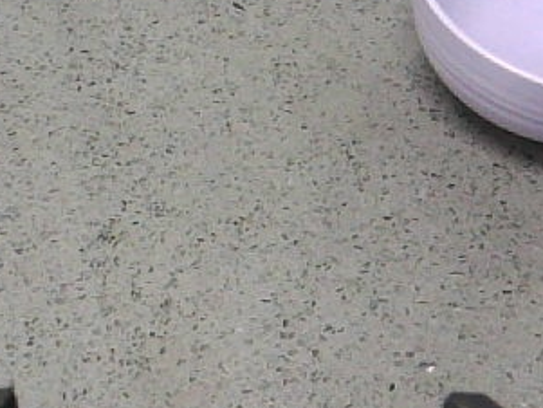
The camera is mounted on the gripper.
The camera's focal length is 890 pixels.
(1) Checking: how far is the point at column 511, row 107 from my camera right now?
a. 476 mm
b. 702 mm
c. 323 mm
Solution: c
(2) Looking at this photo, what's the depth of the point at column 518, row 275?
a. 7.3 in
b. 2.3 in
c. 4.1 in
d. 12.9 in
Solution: d
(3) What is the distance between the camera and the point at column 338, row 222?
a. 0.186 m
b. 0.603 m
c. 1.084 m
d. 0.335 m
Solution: d
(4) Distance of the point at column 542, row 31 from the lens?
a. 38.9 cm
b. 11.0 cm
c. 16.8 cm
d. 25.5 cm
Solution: a
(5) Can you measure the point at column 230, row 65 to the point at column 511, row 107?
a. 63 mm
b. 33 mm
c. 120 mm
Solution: c
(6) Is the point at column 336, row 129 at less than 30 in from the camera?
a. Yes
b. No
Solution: a
